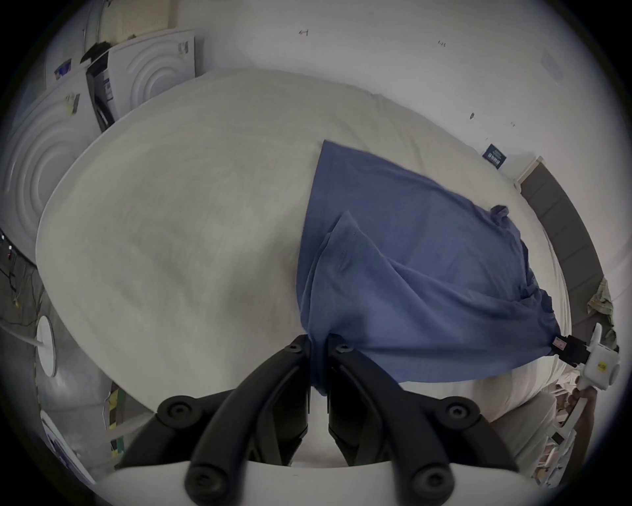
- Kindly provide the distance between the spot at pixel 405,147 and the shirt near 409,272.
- About 33.5 centimetres
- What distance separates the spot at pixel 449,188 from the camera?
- About 32.5 centimetres
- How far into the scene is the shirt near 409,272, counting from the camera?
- About 19.5 centimetres
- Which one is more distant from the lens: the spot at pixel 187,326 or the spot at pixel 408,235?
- The spot at pixel 408,235
